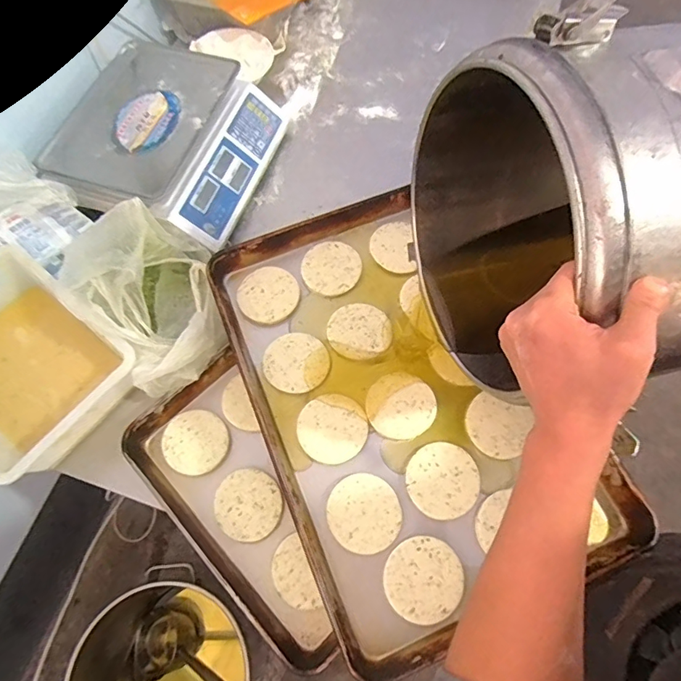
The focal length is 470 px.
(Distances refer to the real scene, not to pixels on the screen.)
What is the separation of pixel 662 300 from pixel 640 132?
11.0cm

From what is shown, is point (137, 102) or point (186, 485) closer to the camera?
point (186, 485)

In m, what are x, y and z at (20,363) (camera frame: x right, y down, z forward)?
(-0.499, 0.036, 0.736)

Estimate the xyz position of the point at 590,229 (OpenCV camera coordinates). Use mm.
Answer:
(165, -73, 312)

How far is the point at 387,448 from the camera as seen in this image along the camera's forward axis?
0.642 meters

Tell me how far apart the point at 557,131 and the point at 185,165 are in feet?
2.101

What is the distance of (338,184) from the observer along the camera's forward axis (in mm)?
881

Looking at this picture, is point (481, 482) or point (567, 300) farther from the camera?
point (481, 482)

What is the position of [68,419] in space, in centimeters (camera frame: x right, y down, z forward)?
(-36.9, 10.8, 64.2)

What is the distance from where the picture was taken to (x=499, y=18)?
1064mm

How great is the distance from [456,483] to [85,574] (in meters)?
1.204

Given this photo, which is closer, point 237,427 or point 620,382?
point 620,382

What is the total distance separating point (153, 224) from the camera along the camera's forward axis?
0.723 meters

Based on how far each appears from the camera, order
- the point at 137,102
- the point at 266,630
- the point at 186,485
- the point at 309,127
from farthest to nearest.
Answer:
the point at 309,127 > the point at 137,102 > the point at 186,485 > the point at 266,630

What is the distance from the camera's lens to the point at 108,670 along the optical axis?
1198mm

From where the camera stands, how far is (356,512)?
60.1cm

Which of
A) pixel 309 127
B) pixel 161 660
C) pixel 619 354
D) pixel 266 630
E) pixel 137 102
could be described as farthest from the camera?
pixel 161 660

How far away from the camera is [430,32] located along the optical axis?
104.2 centimetres

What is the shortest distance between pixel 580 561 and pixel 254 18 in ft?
3.418

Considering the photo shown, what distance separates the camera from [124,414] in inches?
28.60

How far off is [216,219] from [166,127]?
18.4 centimetres

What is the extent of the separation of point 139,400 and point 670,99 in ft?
2.396

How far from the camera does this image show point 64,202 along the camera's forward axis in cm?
72.2
